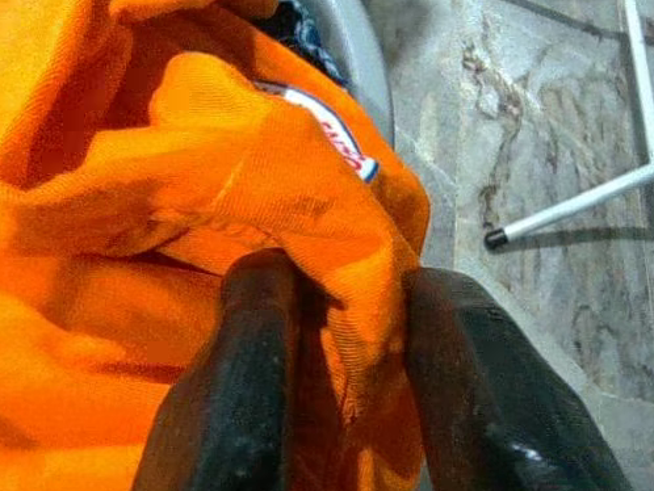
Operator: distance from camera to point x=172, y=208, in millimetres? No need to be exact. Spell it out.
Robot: eighty-eight millimetres
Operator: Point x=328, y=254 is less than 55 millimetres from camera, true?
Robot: no
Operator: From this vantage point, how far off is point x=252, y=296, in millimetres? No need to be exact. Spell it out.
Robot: seventy-four millimetres
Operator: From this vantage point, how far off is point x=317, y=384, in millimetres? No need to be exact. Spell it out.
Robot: eighty-nine millimetres
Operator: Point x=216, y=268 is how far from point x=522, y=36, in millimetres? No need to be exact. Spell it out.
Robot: one thousand eighty-seven millimetres
